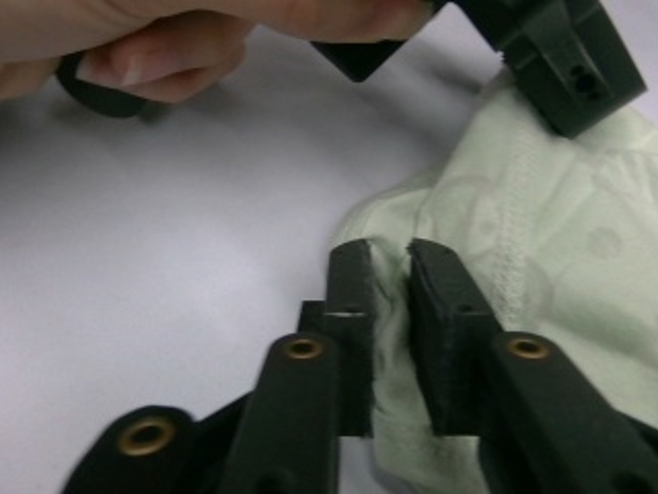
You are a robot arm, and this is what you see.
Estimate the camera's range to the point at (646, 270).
Around 89 mm.
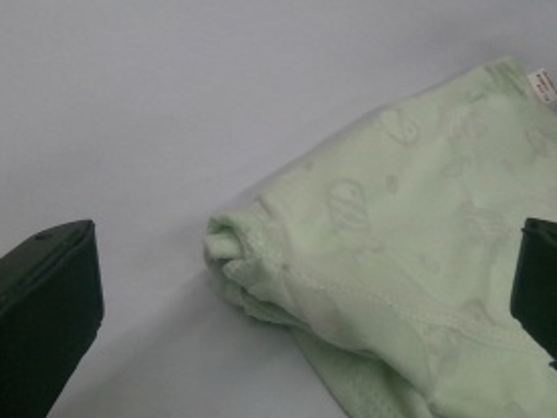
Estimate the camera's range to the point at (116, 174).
Around 155 mm.
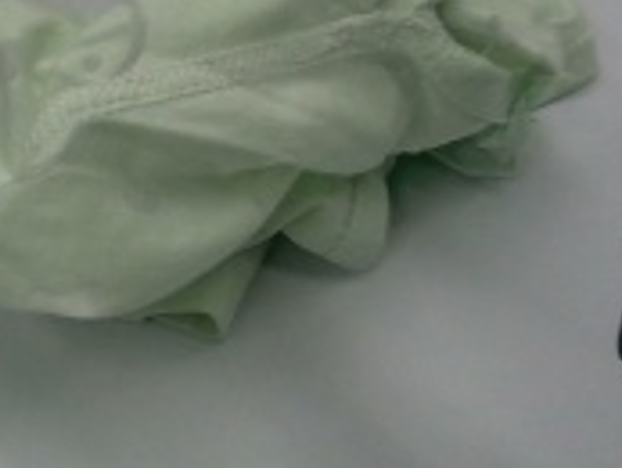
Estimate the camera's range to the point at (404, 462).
Around 161 mm.
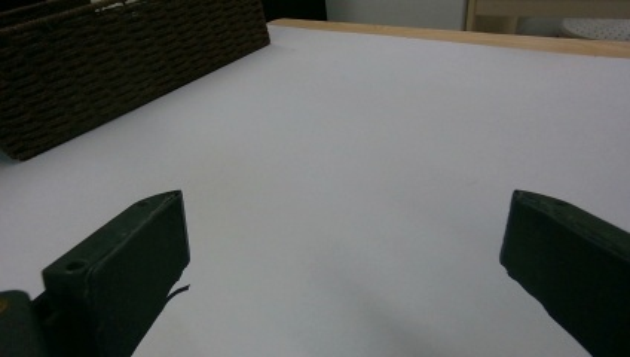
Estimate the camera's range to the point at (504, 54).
Around 344 mm.
